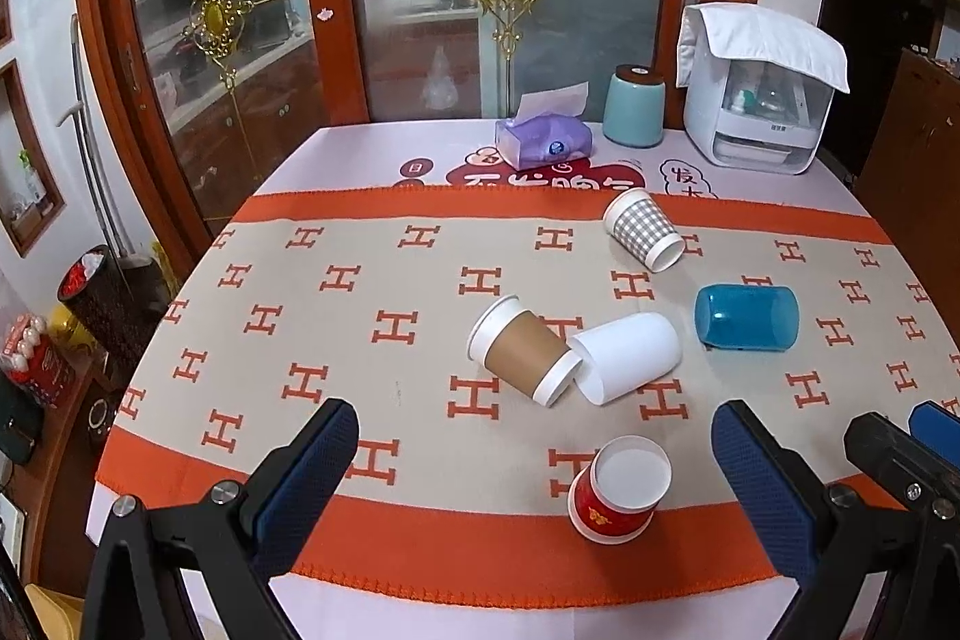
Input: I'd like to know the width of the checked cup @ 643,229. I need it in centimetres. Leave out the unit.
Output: 6.2
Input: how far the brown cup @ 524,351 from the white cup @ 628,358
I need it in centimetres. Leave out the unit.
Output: 8.7
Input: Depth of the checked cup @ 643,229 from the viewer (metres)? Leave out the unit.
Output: 0.463
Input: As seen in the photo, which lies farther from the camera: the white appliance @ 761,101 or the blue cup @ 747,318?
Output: white appliance
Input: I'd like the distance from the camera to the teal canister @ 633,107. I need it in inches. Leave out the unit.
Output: 26.3
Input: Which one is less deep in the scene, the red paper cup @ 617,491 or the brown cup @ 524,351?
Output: red paper cup
